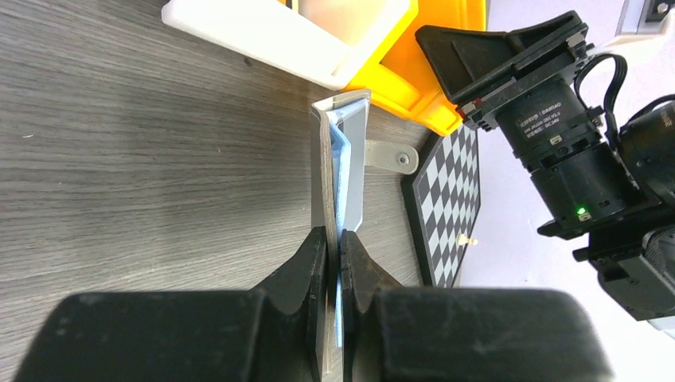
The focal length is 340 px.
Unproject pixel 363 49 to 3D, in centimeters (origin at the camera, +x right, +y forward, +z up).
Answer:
(1.6, 21.9, 9.1)

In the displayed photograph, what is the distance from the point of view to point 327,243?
0.13 metres

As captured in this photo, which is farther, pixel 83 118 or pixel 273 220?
pixel 273 220

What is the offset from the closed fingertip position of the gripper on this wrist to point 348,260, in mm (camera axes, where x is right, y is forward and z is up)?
(6, -47, -2)

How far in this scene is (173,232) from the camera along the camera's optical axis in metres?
0.20

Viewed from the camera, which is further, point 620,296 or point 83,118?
point 620,296

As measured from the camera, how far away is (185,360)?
0.097ft

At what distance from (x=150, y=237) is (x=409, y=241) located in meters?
0.38

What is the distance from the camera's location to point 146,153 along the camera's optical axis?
177mm

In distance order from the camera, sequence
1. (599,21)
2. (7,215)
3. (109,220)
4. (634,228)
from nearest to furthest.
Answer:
(7,215)
(109,220)
(634,228)
(599,21)

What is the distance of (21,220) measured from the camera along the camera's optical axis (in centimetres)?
13.9

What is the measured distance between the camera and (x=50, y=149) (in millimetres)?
144

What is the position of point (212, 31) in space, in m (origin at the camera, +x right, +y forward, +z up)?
(-0.060, 0.163, 0.077)

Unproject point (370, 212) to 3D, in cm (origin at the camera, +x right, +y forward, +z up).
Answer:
(3.7, 38.9, -2.4)

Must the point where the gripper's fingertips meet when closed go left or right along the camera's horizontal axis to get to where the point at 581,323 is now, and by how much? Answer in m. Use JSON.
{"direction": "right", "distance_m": 0.026}

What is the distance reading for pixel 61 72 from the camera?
145 millimetres

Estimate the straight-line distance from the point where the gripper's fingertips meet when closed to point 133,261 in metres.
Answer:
0.11

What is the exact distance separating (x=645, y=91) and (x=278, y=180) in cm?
73.6

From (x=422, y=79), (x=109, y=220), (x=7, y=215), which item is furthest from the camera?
(x=422, y=79)

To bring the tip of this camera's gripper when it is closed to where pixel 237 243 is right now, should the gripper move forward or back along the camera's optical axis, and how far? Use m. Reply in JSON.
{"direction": "forward", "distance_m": 0.085}

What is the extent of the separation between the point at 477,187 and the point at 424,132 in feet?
1.04

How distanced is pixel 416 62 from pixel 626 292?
248 mm

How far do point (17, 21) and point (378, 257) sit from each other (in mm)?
363

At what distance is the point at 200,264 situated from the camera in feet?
0.70

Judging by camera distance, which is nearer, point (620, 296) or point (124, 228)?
point (124, 228)

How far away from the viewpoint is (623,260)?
23.3 cm

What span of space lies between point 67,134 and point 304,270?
131 millimetres
